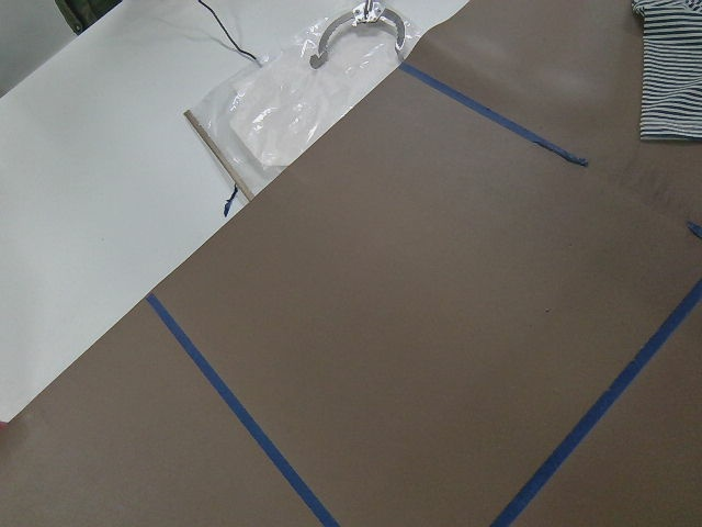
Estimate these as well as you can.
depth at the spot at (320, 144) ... 597 millimeters
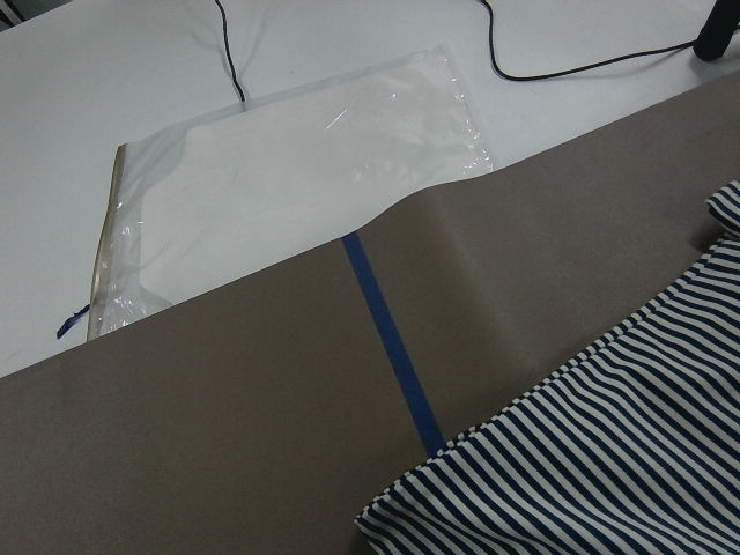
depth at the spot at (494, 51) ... 538 millimeters
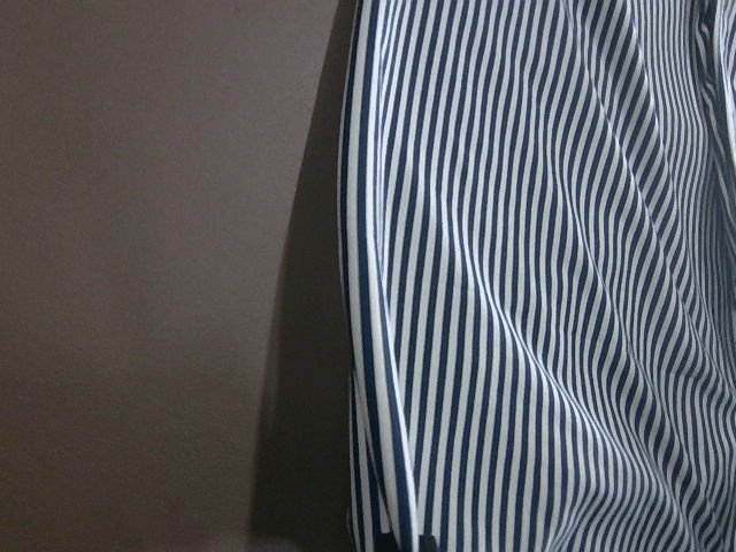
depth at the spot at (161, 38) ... 170 millimeters
